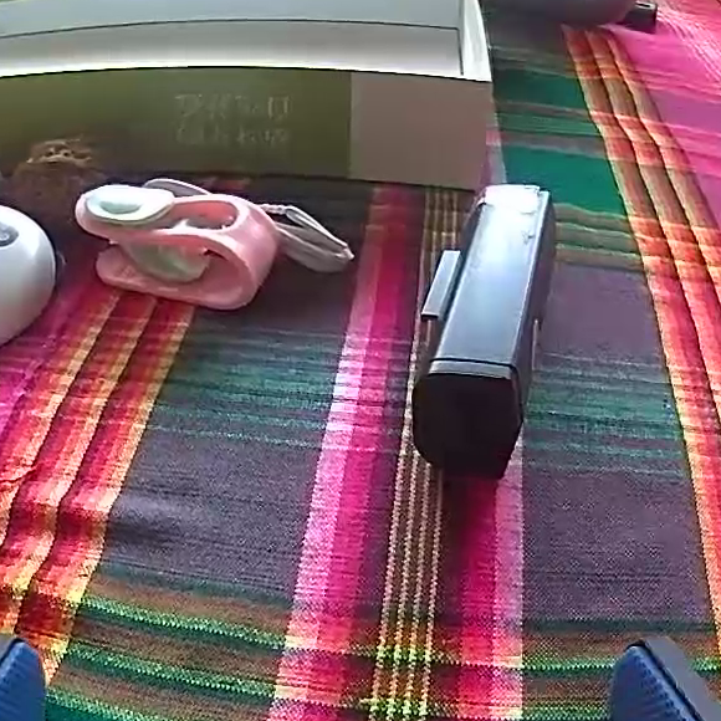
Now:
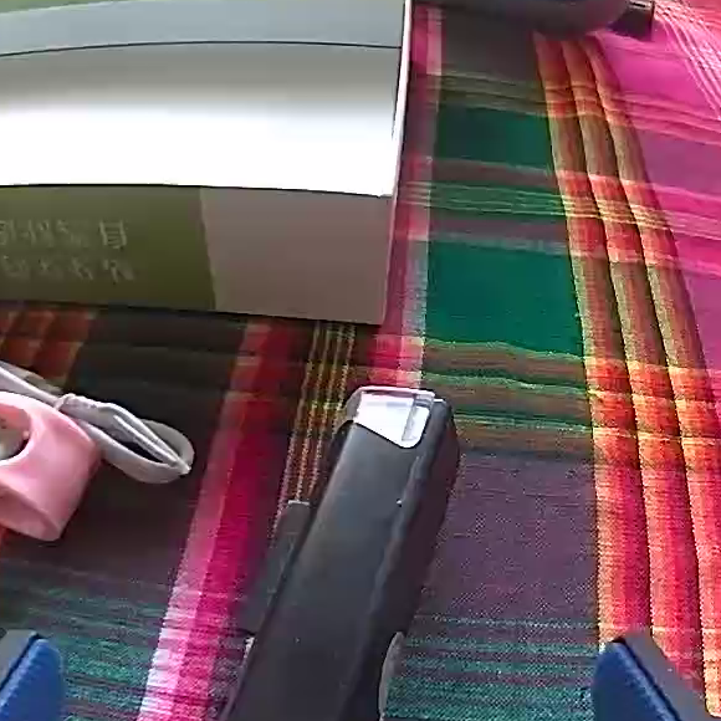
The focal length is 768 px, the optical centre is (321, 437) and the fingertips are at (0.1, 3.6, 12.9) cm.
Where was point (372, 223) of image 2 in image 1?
[476, 106]
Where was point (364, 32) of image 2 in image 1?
[428, 14]
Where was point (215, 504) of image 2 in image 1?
[370, 287]
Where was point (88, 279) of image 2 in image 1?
[251, 146]
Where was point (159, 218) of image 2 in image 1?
[315, 95]
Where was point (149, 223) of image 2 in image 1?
[306, 99]
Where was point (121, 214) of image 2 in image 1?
[287, 91]
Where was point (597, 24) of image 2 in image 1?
[610, 19]
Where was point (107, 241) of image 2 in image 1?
[273, 113]
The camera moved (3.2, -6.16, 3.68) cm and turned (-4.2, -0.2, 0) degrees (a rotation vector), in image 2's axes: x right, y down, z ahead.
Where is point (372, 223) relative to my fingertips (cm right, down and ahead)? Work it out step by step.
Match in image 1: (476, 106)
Lens distortion: too large to triangulate
Estimated depth ≈ 14.5 cm
Right of the camera ≈ 1.0 cm
Down from the camera ≈ -4.2 cm
Offset = (right, down, depth) - fingertips = (1.0, -4.2, 14.5) - (0.1, 3.6, 12.9) = (0.9, -7.8, 1.6) cm
Would the fingertips close on that exact spot? no
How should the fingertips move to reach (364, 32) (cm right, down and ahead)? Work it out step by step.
Match in image 1: (428, 14)
Lens distortion: too large to triangulate
Estimated depth ≈ 24.6 cm
Right of the camera ≈ 1.6 cm
Down from the camera ≈ -14.4 cm
Offset = (right, down, depth) - fingertips = (1.6, -14.4, 24.6) - (0.1, 3.6, 12.9) = (1.5, -18.0, 11.7) cm
Would the fingertips close on that exact spot? no
